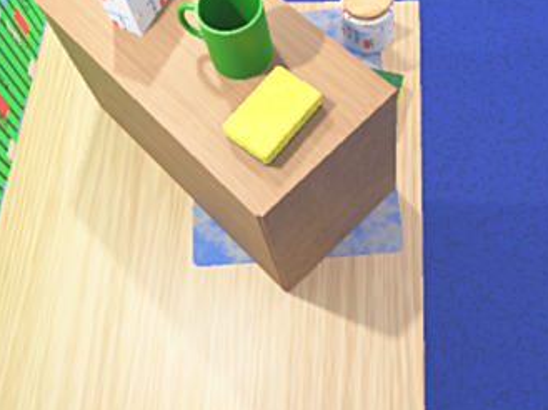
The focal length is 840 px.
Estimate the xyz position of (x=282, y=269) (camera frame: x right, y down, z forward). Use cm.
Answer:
(1.1, 8.8, 119.7)

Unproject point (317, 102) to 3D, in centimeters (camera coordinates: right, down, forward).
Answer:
(5.3, -12.6, 103.2)

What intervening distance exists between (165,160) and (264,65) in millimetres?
291

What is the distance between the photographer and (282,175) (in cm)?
102.4

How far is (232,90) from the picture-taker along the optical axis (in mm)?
1077

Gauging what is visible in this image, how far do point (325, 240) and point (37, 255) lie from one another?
1.544ft

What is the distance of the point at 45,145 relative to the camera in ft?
4.739

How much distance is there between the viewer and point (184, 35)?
1.119 meters

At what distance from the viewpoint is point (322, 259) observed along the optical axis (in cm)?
130.5

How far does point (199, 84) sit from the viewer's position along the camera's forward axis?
1.087 metres

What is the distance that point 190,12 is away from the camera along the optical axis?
1.132 meters

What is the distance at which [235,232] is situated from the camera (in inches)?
49.26

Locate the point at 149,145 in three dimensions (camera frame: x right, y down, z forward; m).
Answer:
(-0.197, -0.093, 1.323)

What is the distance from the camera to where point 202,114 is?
106.9 cm

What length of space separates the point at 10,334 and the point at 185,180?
36.0 cm
